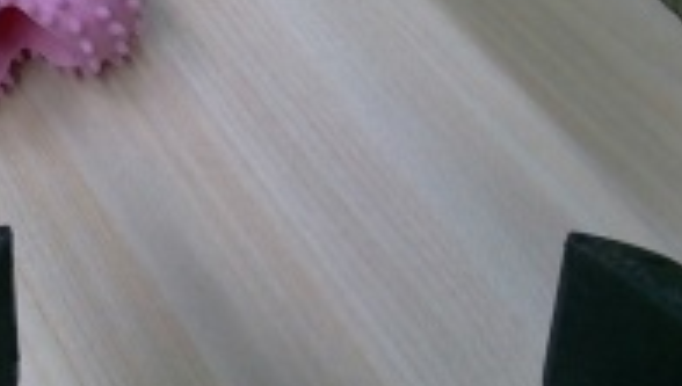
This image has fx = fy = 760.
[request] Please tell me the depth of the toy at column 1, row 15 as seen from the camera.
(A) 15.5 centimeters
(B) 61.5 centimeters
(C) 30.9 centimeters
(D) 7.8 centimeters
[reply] (A) 15.5 centimeters
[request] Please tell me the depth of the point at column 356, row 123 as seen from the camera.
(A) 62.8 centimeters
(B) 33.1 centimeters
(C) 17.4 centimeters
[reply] (C) 17.4 centimeters
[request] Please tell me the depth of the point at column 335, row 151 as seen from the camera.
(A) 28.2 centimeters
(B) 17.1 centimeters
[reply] (B) 17.1 centimeters
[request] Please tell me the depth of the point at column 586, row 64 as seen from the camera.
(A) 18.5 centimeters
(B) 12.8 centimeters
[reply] (A) 18.5 centimeters
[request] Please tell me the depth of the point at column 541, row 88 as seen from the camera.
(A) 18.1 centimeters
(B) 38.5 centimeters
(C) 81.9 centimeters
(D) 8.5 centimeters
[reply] (A) 18.1 centimeters
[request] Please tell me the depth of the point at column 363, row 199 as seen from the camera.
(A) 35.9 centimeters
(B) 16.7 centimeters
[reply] (B) 16.7 centimeters
